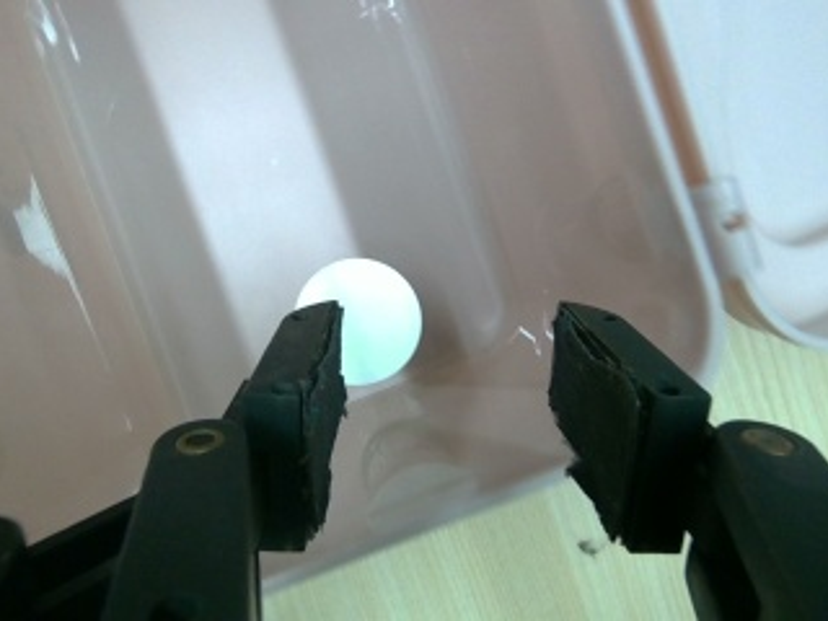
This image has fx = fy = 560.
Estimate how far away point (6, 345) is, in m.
0.219
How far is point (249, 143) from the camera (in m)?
0.226
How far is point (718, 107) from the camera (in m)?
0.133
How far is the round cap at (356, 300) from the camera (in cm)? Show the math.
Actual size ~ 3.8 cm
Opposite edges: (332, 264), (400, 367)
Size in pixels = sqrt((400 - 332)**2 + (367 - 264)**2) = 123 px
Depth = focal length * actual size / size in pixels = 560 * 3.8 / 123 = 17.3 cm
